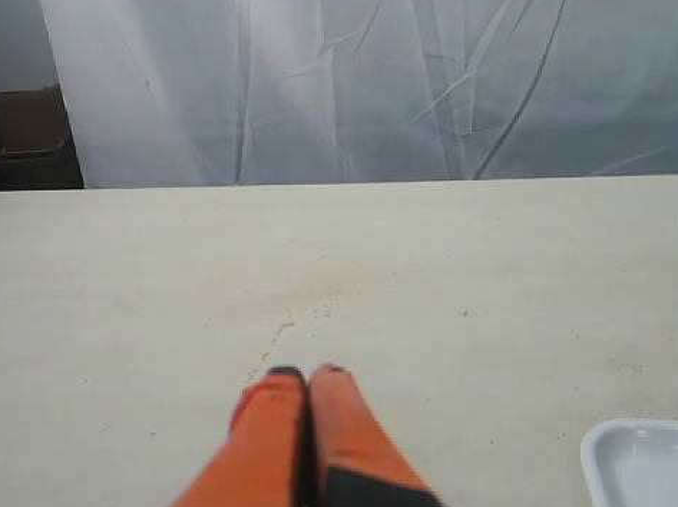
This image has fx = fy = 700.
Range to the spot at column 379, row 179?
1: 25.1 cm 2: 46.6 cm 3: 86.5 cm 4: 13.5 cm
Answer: 3
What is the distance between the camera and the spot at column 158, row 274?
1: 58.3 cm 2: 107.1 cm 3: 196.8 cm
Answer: 1
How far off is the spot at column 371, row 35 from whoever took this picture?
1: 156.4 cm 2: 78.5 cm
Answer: 2
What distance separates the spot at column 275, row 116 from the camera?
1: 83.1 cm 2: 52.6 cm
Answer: 1
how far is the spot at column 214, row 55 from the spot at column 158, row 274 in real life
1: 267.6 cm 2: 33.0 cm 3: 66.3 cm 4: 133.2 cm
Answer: 2
